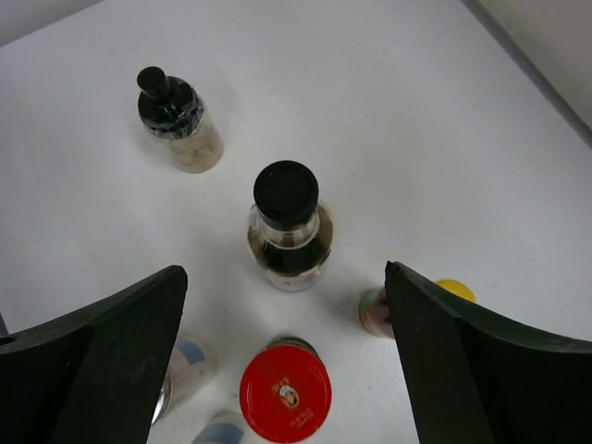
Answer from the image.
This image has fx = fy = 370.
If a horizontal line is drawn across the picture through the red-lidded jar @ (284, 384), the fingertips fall above it.
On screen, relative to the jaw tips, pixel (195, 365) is lower.
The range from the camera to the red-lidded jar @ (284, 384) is 10.1 in.
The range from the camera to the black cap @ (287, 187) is 6.8 in.
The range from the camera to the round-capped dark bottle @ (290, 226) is 6.9 in.
